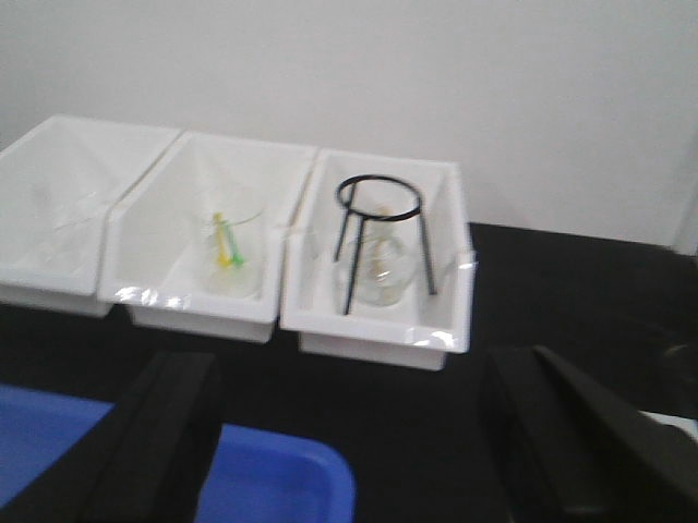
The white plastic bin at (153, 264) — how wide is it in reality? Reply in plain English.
15.6 centimetres wide.
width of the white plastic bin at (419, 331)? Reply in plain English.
Around 15.8 centimetres, I'd say.
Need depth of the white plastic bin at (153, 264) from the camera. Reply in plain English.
About 53.9 centimetres.
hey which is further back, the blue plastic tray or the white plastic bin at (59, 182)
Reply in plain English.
The more distant is the white plastic bin.
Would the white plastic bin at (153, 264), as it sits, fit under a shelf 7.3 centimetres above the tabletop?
No.
